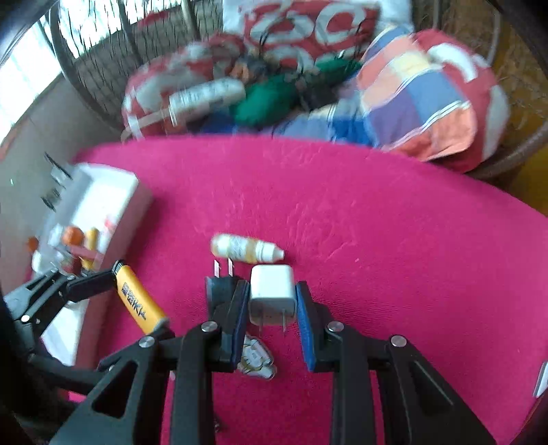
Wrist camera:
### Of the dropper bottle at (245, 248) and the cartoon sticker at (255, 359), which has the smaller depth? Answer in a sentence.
The cartoon sticker is in front.

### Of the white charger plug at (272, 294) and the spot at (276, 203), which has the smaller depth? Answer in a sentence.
The white charger plug at (272, 294) is in front.

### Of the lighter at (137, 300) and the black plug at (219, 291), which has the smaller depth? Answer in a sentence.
The lighter is in front.

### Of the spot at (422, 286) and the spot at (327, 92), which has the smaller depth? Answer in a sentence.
The spot at (422, 286) is in front.

